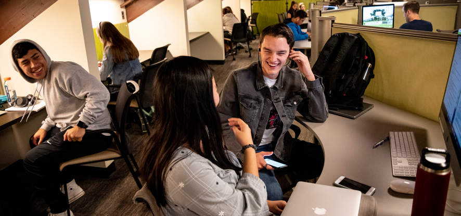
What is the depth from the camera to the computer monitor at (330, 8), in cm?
539.5
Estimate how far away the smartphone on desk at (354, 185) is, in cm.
113.3
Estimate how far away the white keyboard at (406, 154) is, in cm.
130.2
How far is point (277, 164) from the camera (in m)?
1.66
